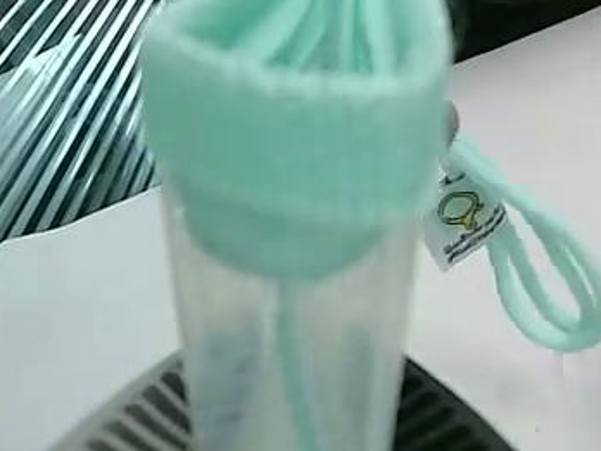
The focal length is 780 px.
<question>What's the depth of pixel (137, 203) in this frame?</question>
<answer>About 61.2cm.</answer>
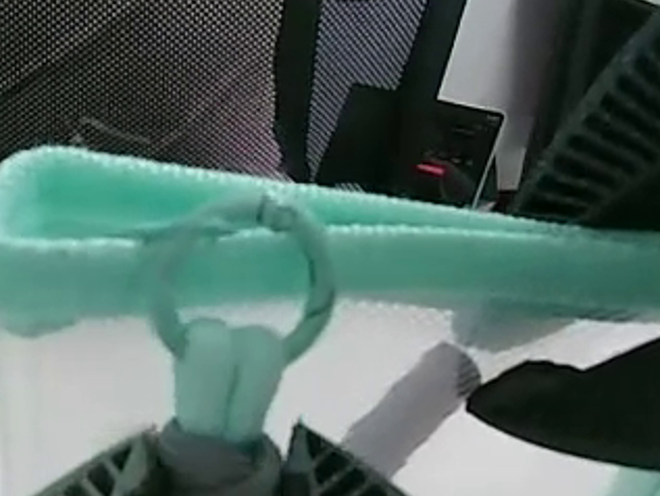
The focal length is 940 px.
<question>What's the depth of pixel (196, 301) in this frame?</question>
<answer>About 12.7cm.</answer>
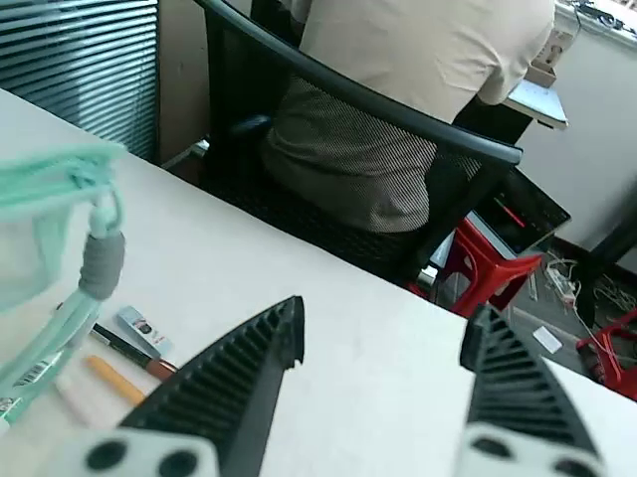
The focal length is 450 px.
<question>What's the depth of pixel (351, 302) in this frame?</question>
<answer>About 53.4cm.</answer>
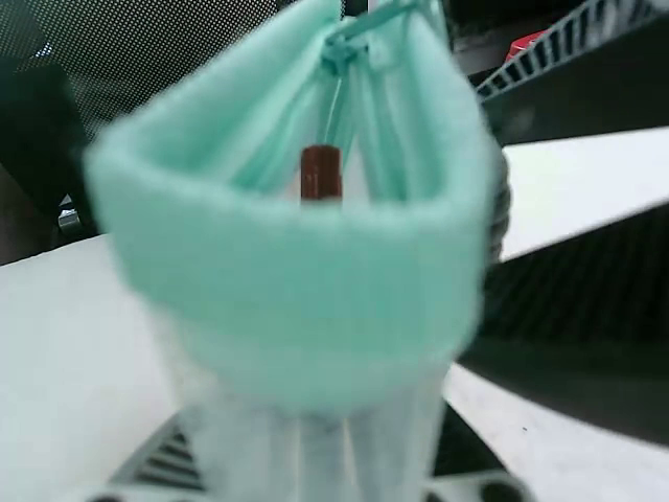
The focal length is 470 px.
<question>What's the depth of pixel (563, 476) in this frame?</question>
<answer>About 21.6cm.</answer>
